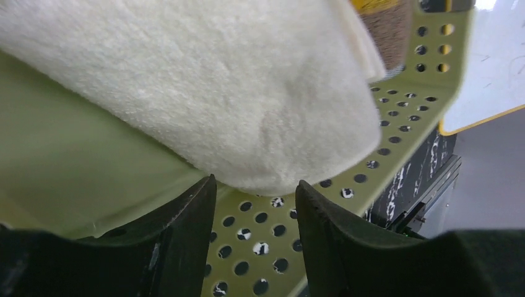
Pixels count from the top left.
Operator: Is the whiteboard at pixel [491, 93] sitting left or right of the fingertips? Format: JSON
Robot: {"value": "right"}
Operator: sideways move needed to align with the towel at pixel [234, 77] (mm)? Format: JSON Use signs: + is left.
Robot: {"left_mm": 8}
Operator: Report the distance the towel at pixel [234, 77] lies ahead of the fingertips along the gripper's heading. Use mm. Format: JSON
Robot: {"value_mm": 13}
